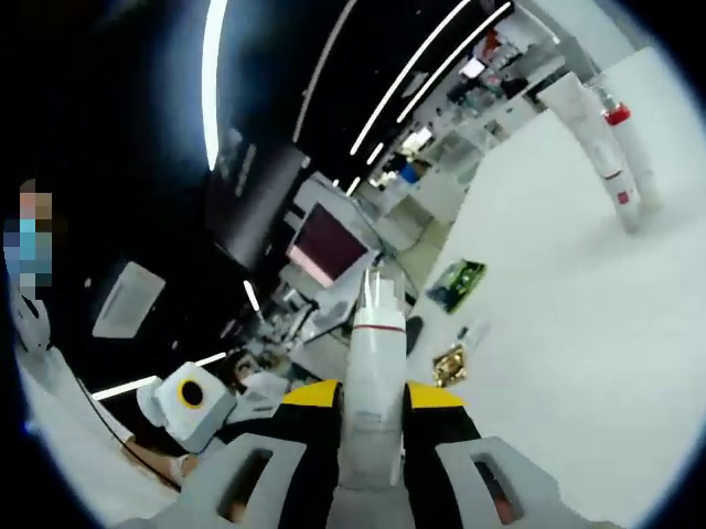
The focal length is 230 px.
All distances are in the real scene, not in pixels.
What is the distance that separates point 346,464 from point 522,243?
41.4 centimetres

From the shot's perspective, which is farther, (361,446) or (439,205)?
(439,205)

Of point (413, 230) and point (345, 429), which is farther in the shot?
point (413, 230)

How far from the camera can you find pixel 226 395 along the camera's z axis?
6.68 inches

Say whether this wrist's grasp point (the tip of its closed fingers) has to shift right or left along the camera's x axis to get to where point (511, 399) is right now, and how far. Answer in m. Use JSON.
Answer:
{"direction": "right", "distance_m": 0.142}

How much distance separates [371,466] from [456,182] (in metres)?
2.170

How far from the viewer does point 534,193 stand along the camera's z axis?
390 mm

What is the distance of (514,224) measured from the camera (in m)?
0.401

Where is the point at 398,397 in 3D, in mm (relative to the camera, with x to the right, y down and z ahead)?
(14, 55, 95)

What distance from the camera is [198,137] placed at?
1.467m

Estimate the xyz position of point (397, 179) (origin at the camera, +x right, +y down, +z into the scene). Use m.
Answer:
(0.410, -1.358, 3.035)

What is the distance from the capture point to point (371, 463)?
0.074 metres

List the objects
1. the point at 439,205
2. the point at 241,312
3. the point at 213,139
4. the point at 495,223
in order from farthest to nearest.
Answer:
the point at 241,312 → the point at 439,205 → the point at 213,139 → the point at 495,223

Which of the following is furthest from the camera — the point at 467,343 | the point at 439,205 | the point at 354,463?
the point at 439,205

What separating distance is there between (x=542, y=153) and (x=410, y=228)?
10.729 feet

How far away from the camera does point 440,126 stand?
440.6 cm

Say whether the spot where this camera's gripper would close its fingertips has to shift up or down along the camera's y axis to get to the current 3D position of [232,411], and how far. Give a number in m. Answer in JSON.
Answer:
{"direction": "down", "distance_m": 0.073}

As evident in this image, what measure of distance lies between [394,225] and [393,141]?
266.1 cm

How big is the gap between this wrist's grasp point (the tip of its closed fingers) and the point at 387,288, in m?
0.049

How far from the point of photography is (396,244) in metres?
3.806

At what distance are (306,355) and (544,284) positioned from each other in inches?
65.32

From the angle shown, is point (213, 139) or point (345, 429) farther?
point (213, 139)

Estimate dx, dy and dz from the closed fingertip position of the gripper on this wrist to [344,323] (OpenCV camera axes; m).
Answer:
(-0.068, 0.059, 0.431)

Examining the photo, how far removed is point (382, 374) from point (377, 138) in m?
5.716

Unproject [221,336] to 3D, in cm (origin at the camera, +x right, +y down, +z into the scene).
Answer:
(-311.7, 127.6, 413.2)

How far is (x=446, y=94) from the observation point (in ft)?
12.439

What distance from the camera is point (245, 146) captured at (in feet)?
1.789
